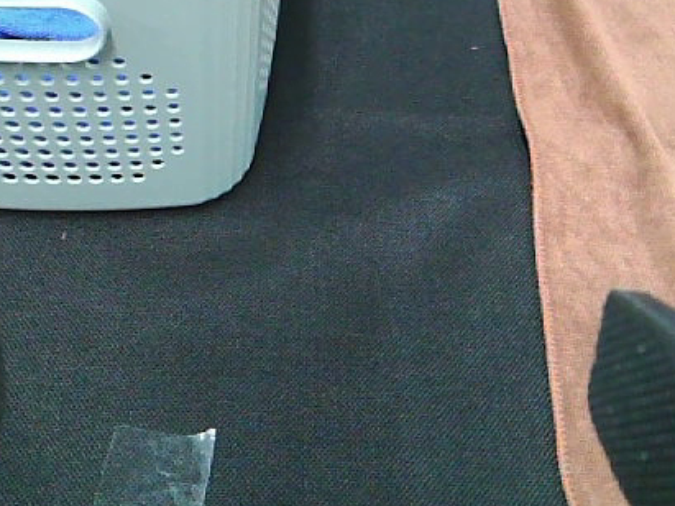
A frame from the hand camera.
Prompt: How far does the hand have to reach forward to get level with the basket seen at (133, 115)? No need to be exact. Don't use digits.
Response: ten inches

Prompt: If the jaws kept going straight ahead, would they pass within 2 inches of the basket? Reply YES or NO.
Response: NO

